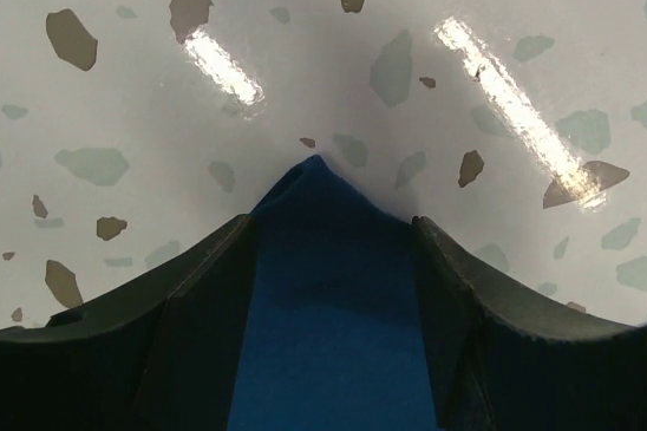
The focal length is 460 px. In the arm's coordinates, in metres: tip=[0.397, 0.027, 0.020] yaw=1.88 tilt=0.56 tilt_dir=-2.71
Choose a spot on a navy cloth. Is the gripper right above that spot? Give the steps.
Navy cloth: at (333, 360)
Spot straight below the gripper: (334, 221)
Error right in the picture ≈ -0.001 m
Error up in the picture ≈ -0.059 m
Picture right, in the arm's axes = (cos(yaw), sin(yaw)) = (cos(1.88), sin(1.88)) = (-0.304, 0.953)
Picture up, in the arm's axes = (-sin(yaw), cos(yaw)) = (-0.953, -0.304)
Move = error right · picture right + error up · picture up = -0.001 · (-0.304, 0.953) + (-0.059) · (-0.953, -0.304) = (0.057, 0.017) m
New position = tip + move = (0.397, 0.027) + (0.057, 0.017) = (0.454, 0.044) m
Distance to move = √(0.057² + 0.017²) = 0.059 m
Lined up (within 0.02 m)? 0.059 ≥ 0.02, so no
